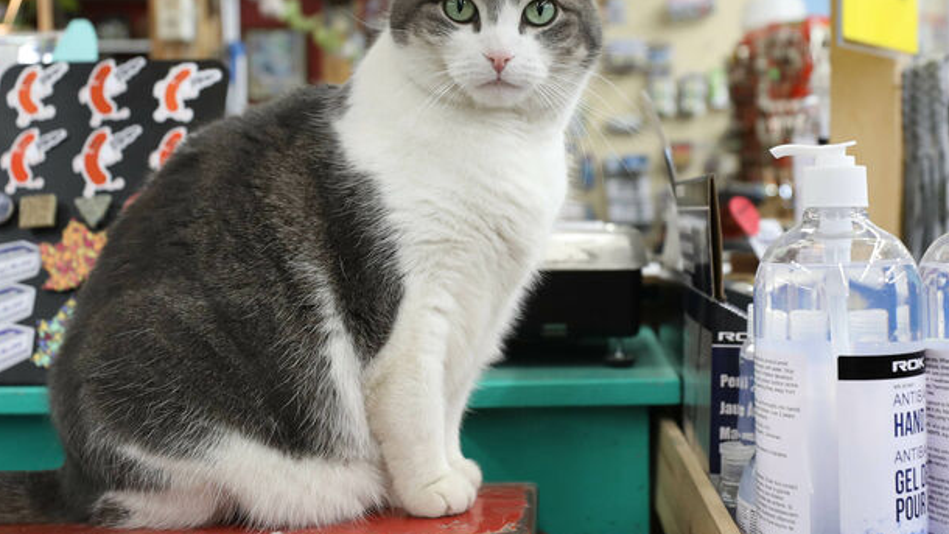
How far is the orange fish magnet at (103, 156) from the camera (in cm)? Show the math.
Endpoints: (107, 125), (107, 192)
Actual size ≈ 8.6 cm
Apparent size = 192 − 125 = 67 px
Focal length ≈ 920 px
Distance from the camera = focal length × actual size / apparent size = 920 × 8.6 / 67 = 118.1 cm
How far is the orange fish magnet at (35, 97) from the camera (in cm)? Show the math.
Endpoints: (29, 64), (29, 126)
Actual size ≈ 8.2 cm
Apparent size = 126 − 64 = 62 px
Distance from the camera = focal length × actual size / apparent size = 920 × 8.2 / 62 = 121.7 cm
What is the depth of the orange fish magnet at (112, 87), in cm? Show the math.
Endpoints: (112, 58), (112, 121)
Actual size ≈ 8.4 cm
Apparent size = 121 − 58 = 63 px
Distance from the camera = focal length × actual size / apparent size = 920 × 8.4 / 63 = 122.7 cm
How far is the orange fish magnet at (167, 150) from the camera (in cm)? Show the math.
Endpoints: (184, 126), (149, 167)
Actual size ≈ 6.9 cm
Apparent size = √((184 − 149)² + (167 − 126)²) = 54 px
Distance from the camera = focal length × actual size / apparent size = 920 × 6.9 / 54 = 117.6 cm
